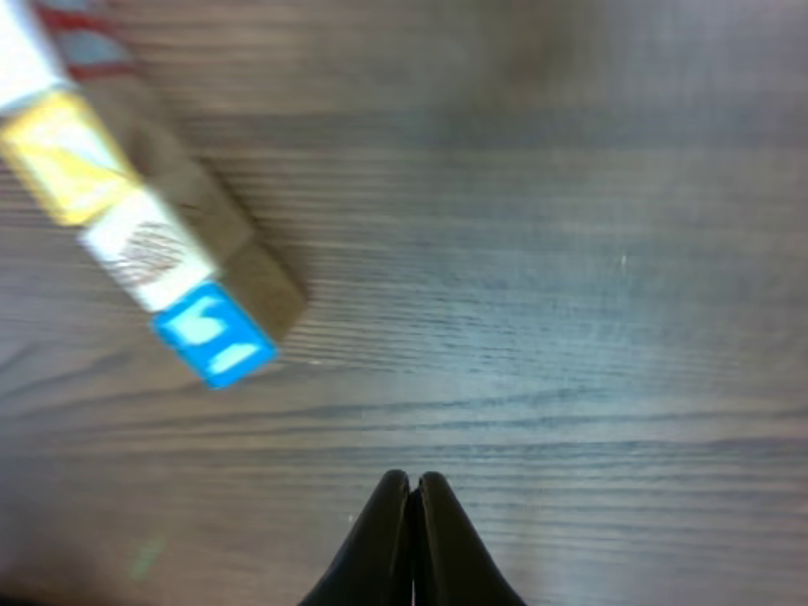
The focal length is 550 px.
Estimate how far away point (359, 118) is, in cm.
15.5
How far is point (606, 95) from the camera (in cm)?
13.9
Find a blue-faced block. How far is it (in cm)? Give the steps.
Pixel: (204, 327)
Edge pixels: (181, 300), (246, 373)
Size in pixels = sqrt((246 - 181)^2 + (373 - 300)^2) = 98 px
Real size: about 3.0 cm
Depth = focal length * real size / size in pixels = 550 * 3.0 / 98 = 16.8 cm
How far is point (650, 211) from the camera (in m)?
0.150
